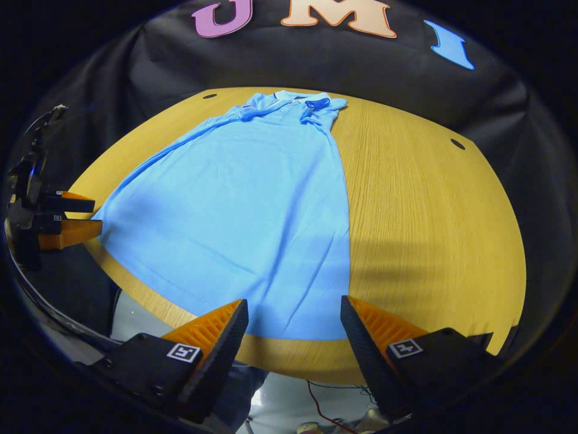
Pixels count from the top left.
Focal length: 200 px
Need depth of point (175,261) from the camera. 0.167 meters
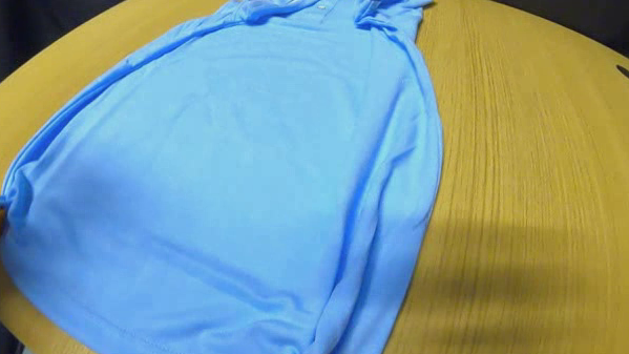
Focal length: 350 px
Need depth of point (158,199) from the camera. 0.182 meters
